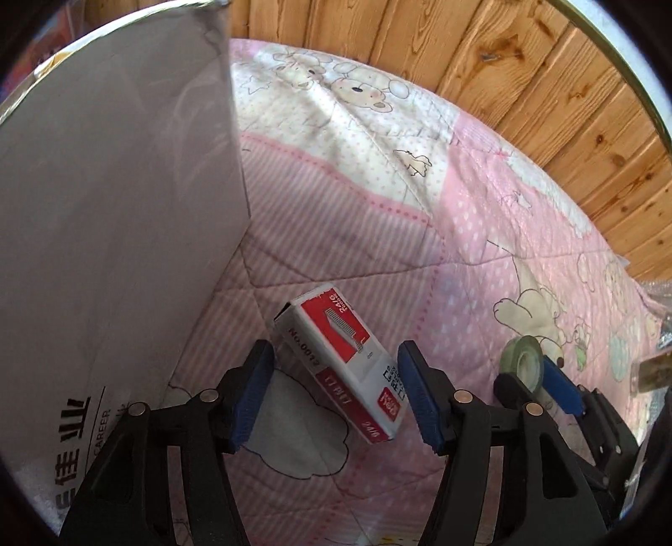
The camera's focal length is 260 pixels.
Question: Guess how far the surface at (328, 292) is from the lens.
a. 38.8 inches
b. 18.7 inches
c. 4.4 inches
d. 9.0 inches
Answer: c.

Question: Say the depth of the surface at (420, 482).
a. 41.6 inches
b. 19.2 inches
c. 4.1 inches
d. 8.9 inches
Answer: c.

Question: What distance is the surface at (142, 337) from the camera at?
a. 1.2 inches
b. 2.6 inches
Answer: b.

